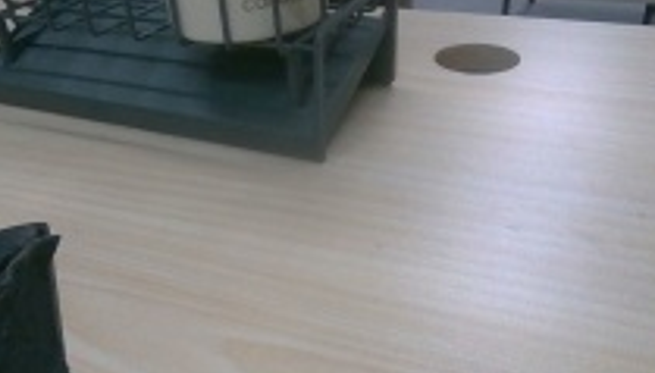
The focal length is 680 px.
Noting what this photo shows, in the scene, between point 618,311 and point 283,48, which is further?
point 283,48

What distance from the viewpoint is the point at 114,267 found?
249mm

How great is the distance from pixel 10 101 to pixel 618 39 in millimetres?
366

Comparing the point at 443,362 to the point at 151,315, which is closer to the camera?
the point at 443,362

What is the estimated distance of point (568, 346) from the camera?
0.681 ft

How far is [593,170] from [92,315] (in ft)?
0.695

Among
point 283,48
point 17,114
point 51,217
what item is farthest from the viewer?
point 17,114

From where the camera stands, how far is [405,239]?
10.15 inches

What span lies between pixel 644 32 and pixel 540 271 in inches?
10.60

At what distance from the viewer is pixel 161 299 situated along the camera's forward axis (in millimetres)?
233

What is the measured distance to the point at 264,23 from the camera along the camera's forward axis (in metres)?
0.301

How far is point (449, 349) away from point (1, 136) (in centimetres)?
26.0

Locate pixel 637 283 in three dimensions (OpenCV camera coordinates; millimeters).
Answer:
(104, 33, 231)

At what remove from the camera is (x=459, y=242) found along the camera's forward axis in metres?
0.255

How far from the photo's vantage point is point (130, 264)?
9.83 inches

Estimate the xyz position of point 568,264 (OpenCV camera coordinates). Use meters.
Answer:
(0.085, 0.028, 0.241)

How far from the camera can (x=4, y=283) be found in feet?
0.231

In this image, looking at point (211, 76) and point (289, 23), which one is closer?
point (289, 23)

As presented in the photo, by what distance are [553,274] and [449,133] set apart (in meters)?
0.112

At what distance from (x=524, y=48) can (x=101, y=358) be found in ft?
1.045

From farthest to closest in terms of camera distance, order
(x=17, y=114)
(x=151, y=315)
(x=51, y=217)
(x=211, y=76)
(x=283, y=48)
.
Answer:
(x=17, y=114), (x=211, y=76), (x=283, y=48), (x=51, y=217), (x=151, y=315)

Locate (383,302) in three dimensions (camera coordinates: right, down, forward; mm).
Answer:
(19, 39, 228)

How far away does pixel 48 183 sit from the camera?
30.5cm
